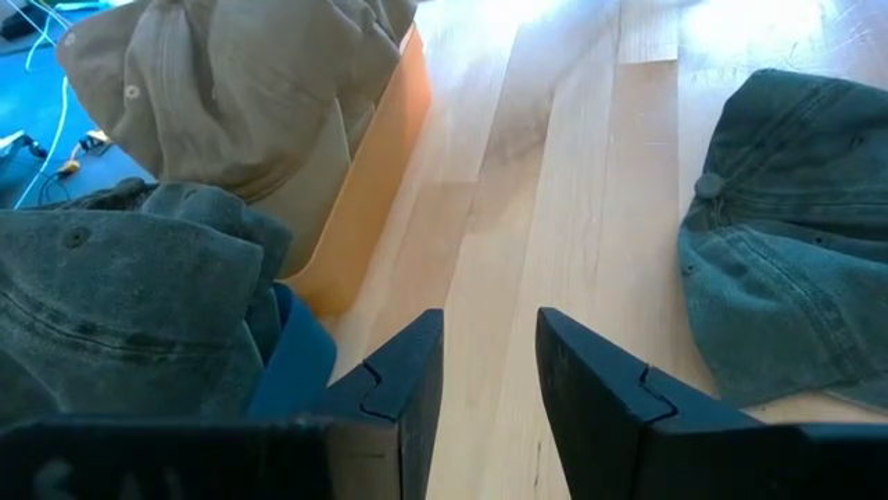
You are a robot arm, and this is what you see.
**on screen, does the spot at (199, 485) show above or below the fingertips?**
Below

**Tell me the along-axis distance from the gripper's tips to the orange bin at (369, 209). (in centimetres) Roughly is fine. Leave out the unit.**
22

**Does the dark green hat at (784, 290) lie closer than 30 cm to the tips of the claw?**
Yes

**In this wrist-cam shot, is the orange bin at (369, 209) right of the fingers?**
No

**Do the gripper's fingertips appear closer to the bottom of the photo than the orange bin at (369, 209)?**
Yes

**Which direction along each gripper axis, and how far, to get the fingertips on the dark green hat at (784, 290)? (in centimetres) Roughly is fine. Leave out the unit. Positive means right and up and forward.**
(14, -3, 8)

